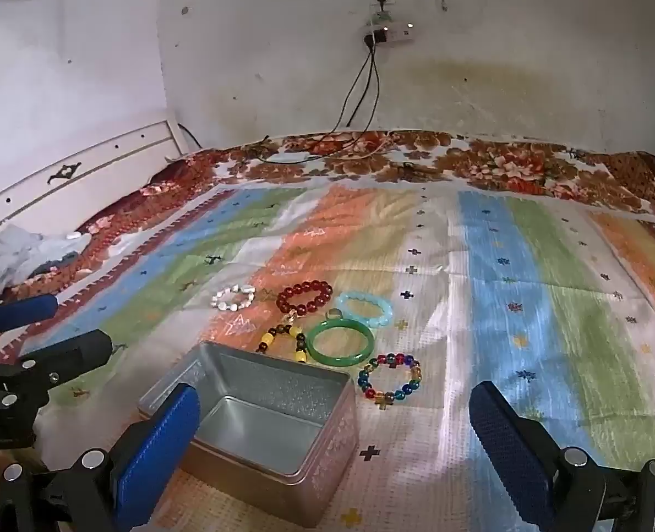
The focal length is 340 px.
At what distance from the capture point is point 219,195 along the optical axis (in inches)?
36.60

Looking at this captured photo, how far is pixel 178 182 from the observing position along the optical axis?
3.610ft

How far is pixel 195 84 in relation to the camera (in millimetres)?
1232

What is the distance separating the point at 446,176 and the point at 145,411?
2.853ft

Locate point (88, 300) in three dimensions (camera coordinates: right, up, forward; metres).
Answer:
(-0.435, -0.051, 0.502)

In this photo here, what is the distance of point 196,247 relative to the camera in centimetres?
62.6

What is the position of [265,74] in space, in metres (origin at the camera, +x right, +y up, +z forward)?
(-0.243, 0.742, 1.142)

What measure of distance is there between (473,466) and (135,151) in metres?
1.41

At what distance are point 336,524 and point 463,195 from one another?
0.74 metres

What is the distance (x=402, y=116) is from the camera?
42.76 inches

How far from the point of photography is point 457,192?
2.487ft

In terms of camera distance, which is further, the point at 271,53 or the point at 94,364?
the point at 271,53

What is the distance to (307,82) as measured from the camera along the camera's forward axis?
3.663 ft

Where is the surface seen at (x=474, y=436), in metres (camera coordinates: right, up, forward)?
(0.119, -0.137, 0.231)

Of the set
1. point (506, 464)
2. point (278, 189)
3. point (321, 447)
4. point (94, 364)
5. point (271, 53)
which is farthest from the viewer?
point (271, 53)

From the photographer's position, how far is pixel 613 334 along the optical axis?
0.993 ft

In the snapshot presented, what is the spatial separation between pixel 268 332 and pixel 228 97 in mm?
1196

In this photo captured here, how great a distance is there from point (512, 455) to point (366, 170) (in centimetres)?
94.6

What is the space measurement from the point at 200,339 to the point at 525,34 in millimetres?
1253

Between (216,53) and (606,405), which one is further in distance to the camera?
(216,53)

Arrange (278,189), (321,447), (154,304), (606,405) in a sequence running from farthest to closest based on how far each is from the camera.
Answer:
(278,189) > (154,304) > (606,405) > (321,447)

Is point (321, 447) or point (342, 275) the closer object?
point (321, 447)

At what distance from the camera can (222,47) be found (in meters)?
1.12
